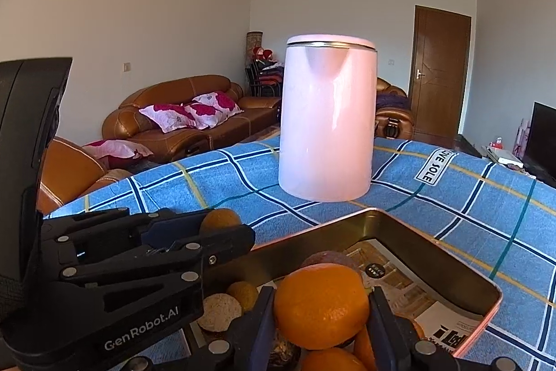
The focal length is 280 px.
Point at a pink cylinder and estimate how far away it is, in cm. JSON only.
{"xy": [329, 75], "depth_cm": 28.6}
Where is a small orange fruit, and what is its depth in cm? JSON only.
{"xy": [362, 346], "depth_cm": 15.6}
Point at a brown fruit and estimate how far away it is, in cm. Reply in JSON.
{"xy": [216, 219], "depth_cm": 16.0}
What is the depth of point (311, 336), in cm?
9.7
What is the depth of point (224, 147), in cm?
222.5
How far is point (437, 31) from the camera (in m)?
3.125
